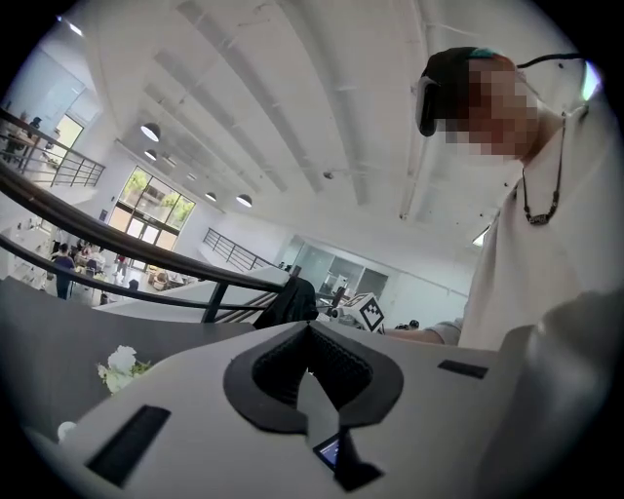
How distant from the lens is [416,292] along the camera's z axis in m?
2.691

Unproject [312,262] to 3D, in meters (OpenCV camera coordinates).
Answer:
(0.087, 0.468, 5.674)

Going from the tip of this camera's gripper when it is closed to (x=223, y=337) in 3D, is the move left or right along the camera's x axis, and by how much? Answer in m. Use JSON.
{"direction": "left", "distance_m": 0.411}

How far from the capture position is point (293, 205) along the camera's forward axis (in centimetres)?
478.7

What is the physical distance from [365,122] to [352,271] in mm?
4333

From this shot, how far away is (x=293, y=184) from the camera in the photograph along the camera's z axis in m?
4.453

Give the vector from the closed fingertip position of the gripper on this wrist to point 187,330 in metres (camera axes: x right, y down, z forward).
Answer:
(-0.518, 0.282, 0.356)

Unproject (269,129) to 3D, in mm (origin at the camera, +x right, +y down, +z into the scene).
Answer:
(-894, -2684, 2660)

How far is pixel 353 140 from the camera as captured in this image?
2.195m

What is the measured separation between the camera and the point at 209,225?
6.135 metres

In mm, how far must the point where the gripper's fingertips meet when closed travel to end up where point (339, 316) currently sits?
211

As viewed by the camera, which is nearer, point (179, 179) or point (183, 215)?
point (179, 179)

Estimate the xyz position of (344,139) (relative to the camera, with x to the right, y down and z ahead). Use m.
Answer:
(0.575, -1.855, 2.101)

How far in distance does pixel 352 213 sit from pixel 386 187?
120.3cm

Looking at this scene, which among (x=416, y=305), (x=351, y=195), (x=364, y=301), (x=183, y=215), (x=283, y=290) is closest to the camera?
(x=364, y=301)

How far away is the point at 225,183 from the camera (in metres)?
5.303

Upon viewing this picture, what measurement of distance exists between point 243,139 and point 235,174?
5.862 feet

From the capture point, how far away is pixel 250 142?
10.788 feet

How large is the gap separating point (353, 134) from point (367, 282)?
14.132 ft

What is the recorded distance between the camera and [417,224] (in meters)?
3.062

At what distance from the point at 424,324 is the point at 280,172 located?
5.342 m

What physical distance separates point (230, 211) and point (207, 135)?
11.026 ft

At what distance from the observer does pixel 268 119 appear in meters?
2.345

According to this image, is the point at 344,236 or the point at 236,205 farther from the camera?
the point at 236,205

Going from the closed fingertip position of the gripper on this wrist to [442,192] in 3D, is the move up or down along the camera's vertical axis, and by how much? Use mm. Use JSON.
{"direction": "up", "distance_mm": 1095}

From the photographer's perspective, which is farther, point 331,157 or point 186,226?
point 186,226

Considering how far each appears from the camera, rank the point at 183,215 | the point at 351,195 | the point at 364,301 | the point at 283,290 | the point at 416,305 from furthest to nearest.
1. the point at 183,215
2. the point at 351,195
3. the point at 416,305
4. the point at 283,290
5. the point at 364,301
